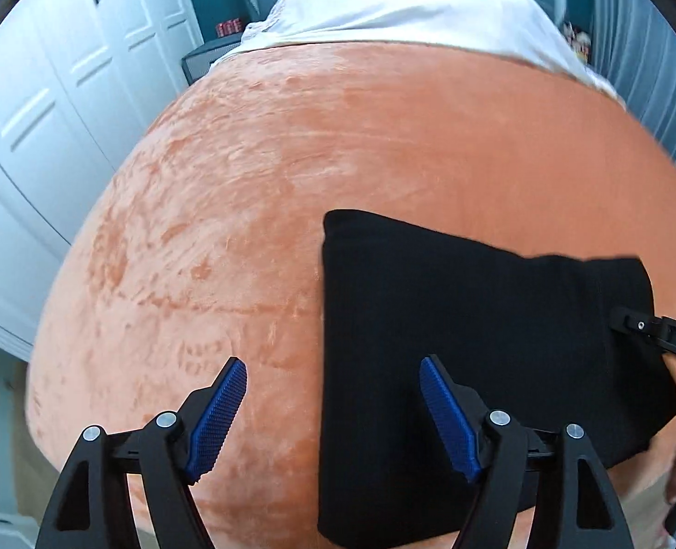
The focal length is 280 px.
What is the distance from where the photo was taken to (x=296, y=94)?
0.474 meters

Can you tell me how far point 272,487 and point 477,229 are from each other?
0.289 meters

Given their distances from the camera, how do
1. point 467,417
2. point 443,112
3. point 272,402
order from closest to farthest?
point 467,417
point 272,402
point 443,112

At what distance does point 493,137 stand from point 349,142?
8.79 inches

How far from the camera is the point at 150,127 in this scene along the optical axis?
510 mm

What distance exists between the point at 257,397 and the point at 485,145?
418 millimetres

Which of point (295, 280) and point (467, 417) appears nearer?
point (467, 417)

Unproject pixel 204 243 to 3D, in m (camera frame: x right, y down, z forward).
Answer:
(-0.144, -0.035, 0.284)

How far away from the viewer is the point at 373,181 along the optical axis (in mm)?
313

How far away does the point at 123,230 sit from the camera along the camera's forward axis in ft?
1.032

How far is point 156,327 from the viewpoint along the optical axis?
9.12 inches

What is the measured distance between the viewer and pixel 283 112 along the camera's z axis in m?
0.433

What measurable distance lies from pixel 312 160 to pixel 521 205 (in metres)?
0.262

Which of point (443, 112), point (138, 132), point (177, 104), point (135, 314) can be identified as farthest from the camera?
point (138, 132)

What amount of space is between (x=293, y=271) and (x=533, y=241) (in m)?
0.246

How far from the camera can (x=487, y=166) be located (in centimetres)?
31.6

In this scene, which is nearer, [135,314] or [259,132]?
[135,314]

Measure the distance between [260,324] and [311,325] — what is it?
42mm

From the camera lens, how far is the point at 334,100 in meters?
0.441

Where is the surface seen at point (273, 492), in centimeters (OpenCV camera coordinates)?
(-4.4, 15.0, 15.1)

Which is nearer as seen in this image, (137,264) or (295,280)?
(295,280)

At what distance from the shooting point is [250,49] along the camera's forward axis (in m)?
0.783

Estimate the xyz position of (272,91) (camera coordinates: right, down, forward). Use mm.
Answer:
(-136, -387, 500)
